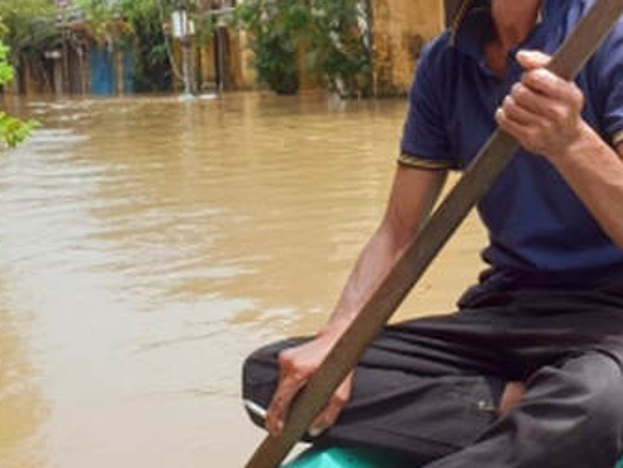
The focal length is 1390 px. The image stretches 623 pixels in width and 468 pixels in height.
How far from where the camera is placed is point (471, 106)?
8.99ft

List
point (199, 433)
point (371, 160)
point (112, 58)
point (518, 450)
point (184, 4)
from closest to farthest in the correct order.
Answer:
point (518, 450) → point (199, 433) → point (371, 160) → point (184, 4) → point (112, 58)

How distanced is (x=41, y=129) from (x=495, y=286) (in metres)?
20.7

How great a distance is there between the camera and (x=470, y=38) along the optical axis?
270 cm

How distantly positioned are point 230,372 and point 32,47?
159 ft

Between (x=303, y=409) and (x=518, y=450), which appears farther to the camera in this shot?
(x=303, y=409)

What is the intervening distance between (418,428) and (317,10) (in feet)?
73.7

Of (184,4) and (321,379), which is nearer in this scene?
(321,379)

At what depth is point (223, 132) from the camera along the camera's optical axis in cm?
1759

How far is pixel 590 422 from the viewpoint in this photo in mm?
2176

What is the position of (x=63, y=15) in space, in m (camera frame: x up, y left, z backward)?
(7.26, 8.21, -46.54)

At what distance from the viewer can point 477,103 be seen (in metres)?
2.73

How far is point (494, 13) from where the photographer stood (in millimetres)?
2666

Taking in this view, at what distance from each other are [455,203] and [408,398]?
0.45 meters

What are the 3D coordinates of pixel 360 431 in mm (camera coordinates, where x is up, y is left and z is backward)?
(-361, -92, -2578)

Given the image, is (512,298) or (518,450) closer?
(518,450)

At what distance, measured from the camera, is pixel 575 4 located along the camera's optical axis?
2.60m

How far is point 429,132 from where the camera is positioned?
287 cm

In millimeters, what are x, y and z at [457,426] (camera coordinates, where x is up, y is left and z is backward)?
(-347, -265, -2535)

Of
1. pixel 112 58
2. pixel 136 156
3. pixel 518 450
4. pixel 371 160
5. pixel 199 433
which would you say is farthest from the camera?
pixel 112 58

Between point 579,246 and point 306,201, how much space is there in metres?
6.84

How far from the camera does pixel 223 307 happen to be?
19.5 feet

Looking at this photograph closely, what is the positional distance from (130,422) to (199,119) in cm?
1743
